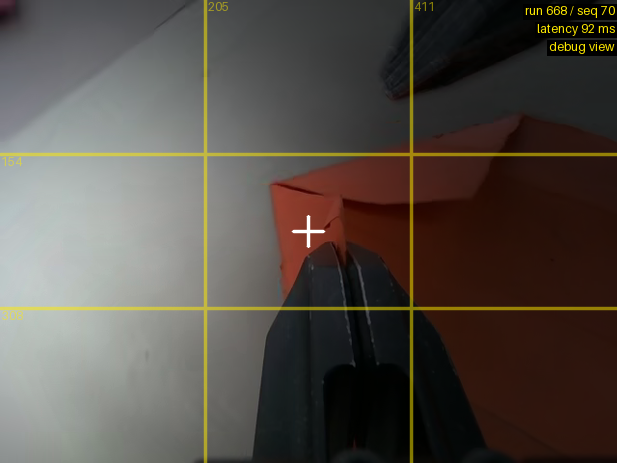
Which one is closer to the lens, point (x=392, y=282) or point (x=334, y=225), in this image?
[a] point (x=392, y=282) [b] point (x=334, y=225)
[a] point (x=392, y=282)
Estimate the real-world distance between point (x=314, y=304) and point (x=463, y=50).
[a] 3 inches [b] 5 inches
[a] 3 inches
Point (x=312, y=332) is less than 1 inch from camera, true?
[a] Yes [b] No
[b] No
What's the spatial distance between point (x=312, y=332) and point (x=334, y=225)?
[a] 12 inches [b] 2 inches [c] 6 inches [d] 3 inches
[b] 2 inches
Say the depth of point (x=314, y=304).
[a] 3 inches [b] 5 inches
[a] 3 inches
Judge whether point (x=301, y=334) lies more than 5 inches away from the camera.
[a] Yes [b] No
[b] No
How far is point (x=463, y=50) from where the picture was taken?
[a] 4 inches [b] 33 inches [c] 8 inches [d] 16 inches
[a] 4 inches
